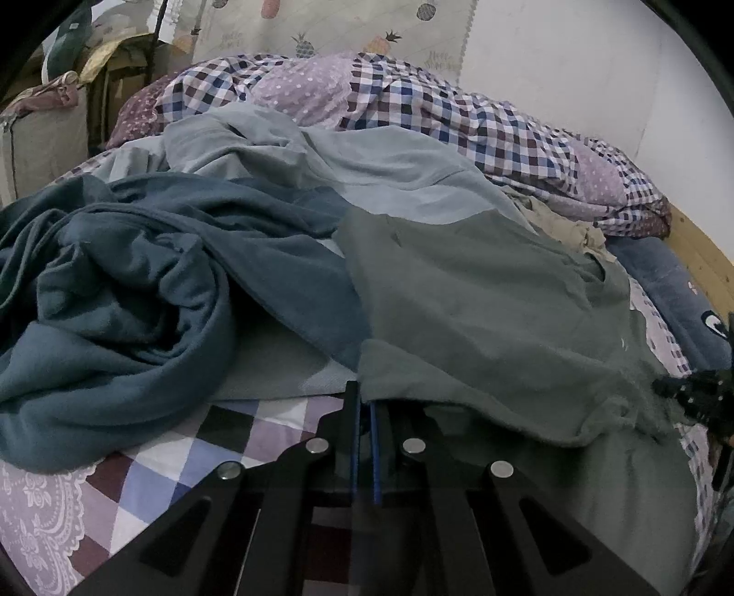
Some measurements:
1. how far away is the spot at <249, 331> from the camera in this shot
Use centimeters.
15.0
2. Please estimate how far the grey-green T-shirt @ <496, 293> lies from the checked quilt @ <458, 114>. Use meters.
0.533
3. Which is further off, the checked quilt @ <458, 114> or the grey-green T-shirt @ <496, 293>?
checked quilt
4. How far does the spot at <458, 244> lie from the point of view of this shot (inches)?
10.3
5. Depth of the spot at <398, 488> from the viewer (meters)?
0.065
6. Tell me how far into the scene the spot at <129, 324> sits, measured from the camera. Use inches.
3.6
